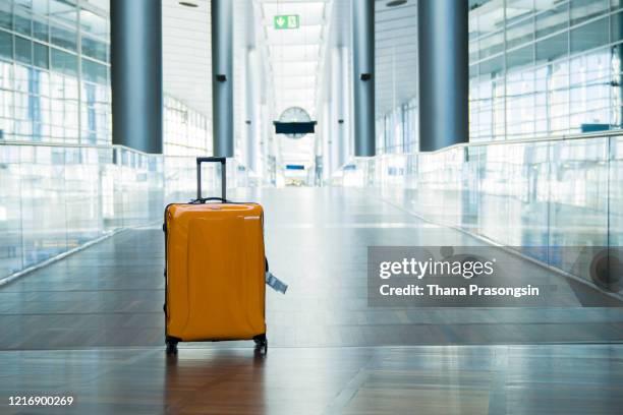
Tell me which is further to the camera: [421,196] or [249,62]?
[249,62]

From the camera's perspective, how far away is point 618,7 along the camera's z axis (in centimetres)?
1998

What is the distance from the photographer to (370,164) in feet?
92.0

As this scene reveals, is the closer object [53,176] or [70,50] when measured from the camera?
[53,176]

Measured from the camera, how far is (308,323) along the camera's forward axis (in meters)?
5.01

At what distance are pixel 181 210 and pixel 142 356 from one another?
844 mm

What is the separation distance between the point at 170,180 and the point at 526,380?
45.0 feet

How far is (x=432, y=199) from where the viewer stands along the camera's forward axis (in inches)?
543

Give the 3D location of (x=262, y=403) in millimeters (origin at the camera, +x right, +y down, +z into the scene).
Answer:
(-217, 863, 3275)

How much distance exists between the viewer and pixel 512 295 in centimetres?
605

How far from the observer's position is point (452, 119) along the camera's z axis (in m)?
15.1

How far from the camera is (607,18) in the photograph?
2078cm

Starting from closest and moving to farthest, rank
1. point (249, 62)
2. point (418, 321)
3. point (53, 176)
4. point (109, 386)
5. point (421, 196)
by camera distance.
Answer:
point (109, 386)
point (418, 321)
point (53, 176)
point (421, 196)
point (249, 62)

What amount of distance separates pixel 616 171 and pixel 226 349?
3.60 metres

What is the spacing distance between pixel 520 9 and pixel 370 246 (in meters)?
21.3

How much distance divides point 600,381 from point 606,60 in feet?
65.0

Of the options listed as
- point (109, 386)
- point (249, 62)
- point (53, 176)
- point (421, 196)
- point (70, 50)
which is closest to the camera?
point (109, 386)

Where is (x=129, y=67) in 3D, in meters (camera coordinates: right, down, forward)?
(-3.63, -2.79, 14.84)

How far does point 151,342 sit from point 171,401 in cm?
121

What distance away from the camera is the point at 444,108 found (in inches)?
594

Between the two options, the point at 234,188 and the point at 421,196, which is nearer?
the point at 421,196

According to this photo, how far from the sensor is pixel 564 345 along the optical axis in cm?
429

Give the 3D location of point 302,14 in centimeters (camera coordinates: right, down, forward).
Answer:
(-45, -998, 3850)
